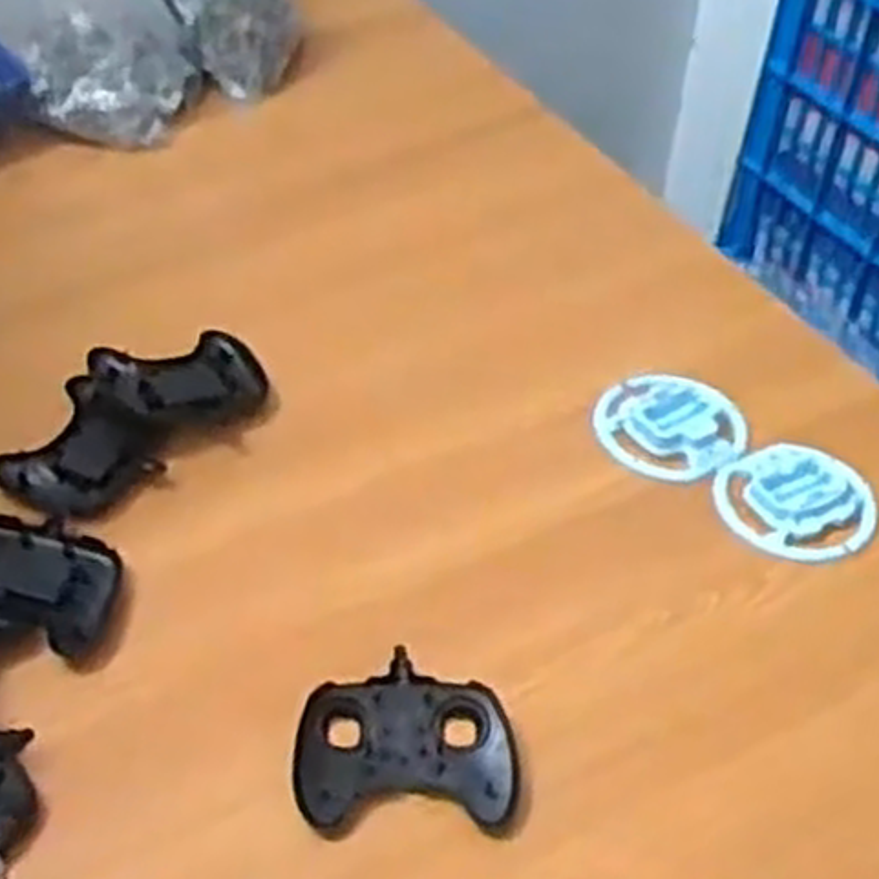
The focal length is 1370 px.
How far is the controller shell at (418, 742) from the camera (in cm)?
79.1
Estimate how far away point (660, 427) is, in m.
0.97
